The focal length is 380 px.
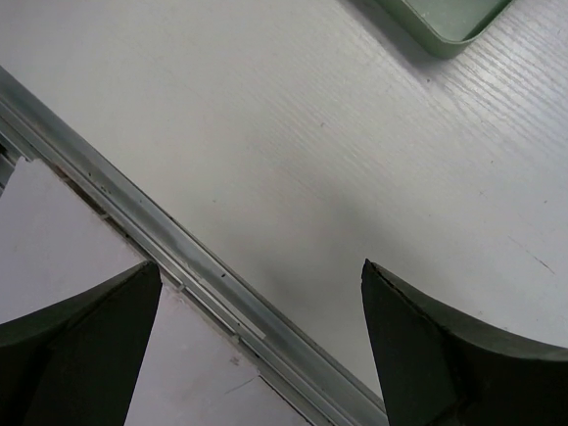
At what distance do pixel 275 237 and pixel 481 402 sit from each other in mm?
236

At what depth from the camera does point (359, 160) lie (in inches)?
10.47

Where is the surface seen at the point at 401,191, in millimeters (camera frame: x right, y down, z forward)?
(79, -14, 263)

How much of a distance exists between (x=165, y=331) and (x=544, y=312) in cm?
29.4

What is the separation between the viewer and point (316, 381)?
0.329m

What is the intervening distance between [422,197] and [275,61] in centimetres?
13.7

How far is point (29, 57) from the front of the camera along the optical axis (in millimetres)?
321

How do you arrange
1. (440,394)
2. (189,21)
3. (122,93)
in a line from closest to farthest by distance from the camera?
(440,394)
(189,21)
(122,93)

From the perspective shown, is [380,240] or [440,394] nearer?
[440,394]

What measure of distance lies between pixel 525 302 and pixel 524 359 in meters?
0.241

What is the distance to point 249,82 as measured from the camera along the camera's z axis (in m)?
0.276

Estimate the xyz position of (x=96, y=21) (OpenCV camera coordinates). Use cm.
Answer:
(-14.5, -14.9, 29.7)

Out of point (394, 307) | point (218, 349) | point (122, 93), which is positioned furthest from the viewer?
point (218, 349)

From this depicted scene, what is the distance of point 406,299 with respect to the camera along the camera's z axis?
4.07 inches

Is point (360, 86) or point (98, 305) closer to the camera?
point (98, 305)

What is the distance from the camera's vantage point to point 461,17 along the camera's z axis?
23.2 centimetres

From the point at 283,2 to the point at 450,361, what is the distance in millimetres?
252

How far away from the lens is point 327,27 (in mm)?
254

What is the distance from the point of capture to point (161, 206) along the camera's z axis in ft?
1.037

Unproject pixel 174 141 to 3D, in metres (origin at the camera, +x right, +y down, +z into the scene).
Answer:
(-0.086, -0.056, 0.301)

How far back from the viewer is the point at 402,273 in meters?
0.274

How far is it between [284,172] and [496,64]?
5.84 inches
